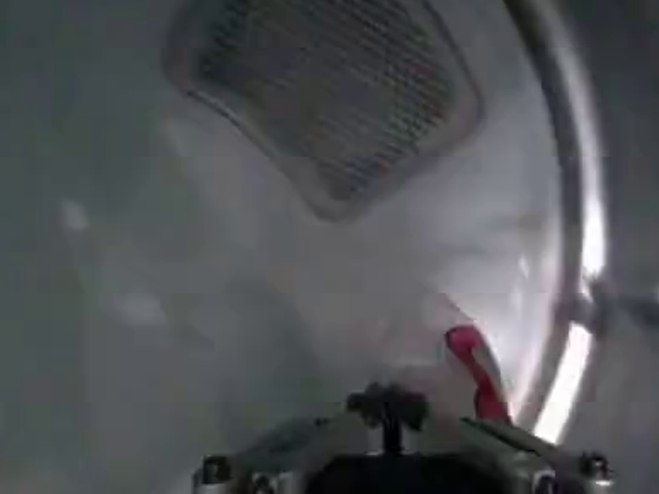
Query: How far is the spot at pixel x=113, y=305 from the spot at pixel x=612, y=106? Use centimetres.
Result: ~39.8 cm
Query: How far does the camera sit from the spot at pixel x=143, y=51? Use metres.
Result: ~0.400 m
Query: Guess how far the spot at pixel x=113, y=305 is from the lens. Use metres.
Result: ~0.417 m
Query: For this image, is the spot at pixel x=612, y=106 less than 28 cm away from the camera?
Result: no
